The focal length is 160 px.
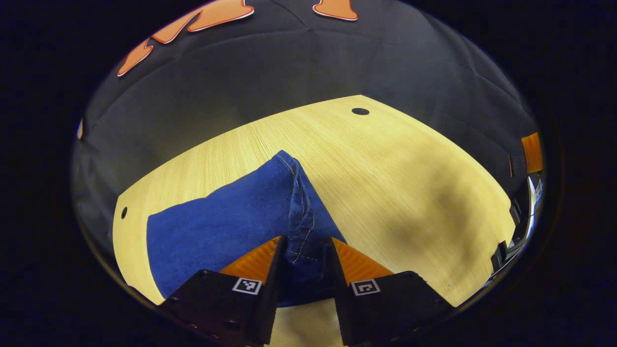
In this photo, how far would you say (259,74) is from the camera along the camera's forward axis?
0.337 metres

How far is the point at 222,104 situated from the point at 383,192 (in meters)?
0.467

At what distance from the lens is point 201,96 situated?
0.299m

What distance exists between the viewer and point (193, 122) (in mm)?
347

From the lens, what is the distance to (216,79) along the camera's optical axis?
28.2cm

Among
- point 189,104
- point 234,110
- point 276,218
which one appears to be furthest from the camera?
point 234,110

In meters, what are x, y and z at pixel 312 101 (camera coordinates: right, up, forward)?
(0.017, 0.295, 0.514)

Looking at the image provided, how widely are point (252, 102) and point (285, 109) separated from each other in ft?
0.404

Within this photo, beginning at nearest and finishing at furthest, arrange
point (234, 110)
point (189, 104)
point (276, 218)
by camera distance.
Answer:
point (276, 218), point (189, 104), point (234, 110)

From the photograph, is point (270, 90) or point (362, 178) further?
point (270, 90)

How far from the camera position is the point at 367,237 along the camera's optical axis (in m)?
0.188

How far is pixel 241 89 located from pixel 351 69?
15.54 inches

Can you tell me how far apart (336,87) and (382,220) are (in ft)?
1.748

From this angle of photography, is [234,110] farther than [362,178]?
Yes

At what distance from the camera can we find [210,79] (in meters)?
0.273

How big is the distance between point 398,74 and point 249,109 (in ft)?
2.232

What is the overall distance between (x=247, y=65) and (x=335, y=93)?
0.347m

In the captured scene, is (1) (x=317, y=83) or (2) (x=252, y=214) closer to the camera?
(2) (x=252, y=214)

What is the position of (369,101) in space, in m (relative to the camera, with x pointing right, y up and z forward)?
(0.236, 0.317, 0.518)

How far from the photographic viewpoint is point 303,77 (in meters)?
0.410

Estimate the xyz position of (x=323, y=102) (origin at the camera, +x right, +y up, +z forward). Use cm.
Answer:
(5.6, 29.2, 51.9)

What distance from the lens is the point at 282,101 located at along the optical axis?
45.7 centimetres

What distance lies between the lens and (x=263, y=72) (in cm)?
33.8
